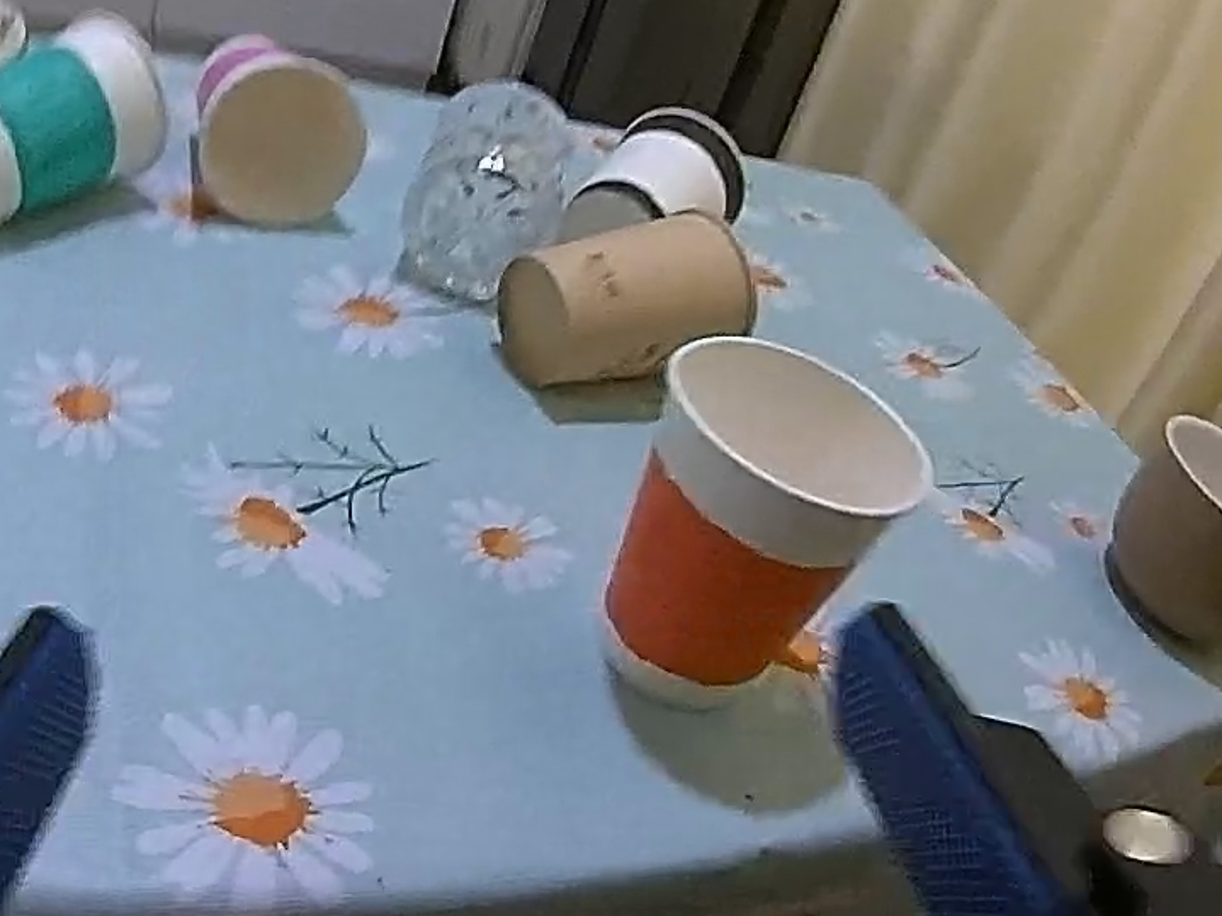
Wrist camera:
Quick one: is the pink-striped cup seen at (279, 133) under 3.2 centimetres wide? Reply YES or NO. NO
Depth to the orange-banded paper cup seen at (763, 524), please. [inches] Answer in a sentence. Along the camera's viewing axis, the orange-banded paper cup seen at (763, 524) is 9.8 inches out.
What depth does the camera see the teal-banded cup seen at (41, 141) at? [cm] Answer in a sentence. The teal-banded cup seen at (41, 141) is at a depth of 38.3 centimetres.
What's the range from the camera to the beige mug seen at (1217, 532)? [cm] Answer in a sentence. From the viewpoint of this photo, the beige mug seen at (1217, 532) is 35.2 centimetres away.
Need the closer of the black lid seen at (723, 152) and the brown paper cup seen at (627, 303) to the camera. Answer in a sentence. Of the black lid seen at (723, 152) and the brown paper cup seen at (627, 303), the shallower in depth is the brown paper cup.
